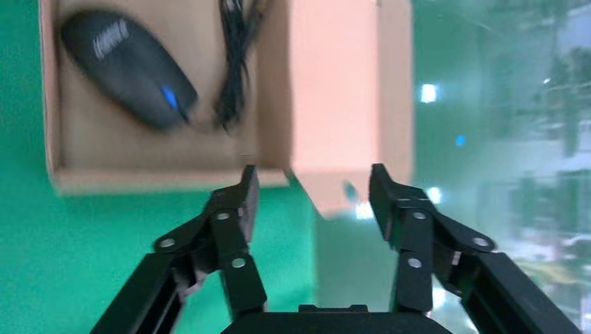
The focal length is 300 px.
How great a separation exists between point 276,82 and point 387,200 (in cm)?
18.3

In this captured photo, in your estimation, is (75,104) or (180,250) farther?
(75,104)

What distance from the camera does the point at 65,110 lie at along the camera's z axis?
0.212m

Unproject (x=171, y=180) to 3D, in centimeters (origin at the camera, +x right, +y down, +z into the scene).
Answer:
(-10.5, 0.8, 25.3)

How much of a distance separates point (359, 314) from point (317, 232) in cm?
27.7

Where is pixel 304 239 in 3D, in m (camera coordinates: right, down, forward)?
(0.007, 0.076, 0.335)

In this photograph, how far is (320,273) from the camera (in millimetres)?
349

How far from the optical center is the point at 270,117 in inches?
11.28

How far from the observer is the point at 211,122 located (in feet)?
0.895

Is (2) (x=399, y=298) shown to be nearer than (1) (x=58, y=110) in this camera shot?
Yes

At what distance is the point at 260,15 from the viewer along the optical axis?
28.4cm

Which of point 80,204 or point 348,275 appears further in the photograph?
point 348,275

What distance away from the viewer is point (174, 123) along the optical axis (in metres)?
0.230

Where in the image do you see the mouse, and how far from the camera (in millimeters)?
(125, 66), 201 millimeters

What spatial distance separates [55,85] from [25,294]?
144 mm

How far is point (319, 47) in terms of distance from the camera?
289 mm

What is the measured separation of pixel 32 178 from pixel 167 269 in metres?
0.183

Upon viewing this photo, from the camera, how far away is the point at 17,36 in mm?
201
